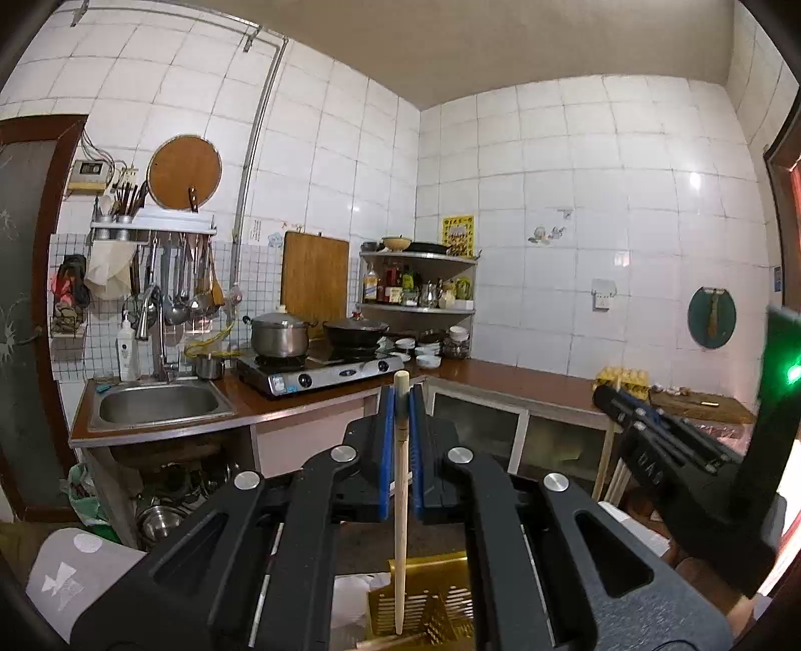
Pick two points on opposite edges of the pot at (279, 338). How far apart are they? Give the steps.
Physical span ~ 18.7 cm
Edge pixels: (276, 311), (289, 357)
Span in the image = sqrt((289 - 276)**2 + (357 - 311)**2) = 48 px
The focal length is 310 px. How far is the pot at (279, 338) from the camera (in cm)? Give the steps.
Distance from the camera = focal length * physical span / span in the image = 310 * 18.7 / 48 = 120.8 cm
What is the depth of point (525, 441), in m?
1.227
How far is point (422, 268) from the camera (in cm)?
202.3
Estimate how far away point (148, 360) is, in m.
1.006
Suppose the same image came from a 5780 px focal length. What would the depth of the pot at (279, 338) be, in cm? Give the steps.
Distance from the camera = focal length * physical span / span in the image = 5780 * 18.7 / 48 = 2251.8 cm
